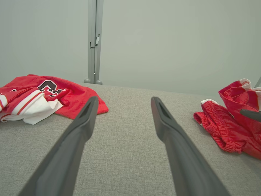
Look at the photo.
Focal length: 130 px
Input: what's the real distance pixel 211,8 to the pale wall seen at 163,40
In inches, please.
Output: 9
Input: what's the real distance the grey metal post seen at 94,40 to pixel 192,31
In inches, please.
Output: 19
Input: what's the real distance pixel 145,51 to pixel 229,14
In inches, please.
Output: 16
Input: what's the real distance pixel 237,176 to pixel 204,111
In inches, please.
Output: 6
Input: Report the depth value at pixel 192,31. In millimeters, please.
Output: 632
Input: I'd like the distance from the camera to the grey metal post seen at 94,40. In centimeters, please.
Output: 63
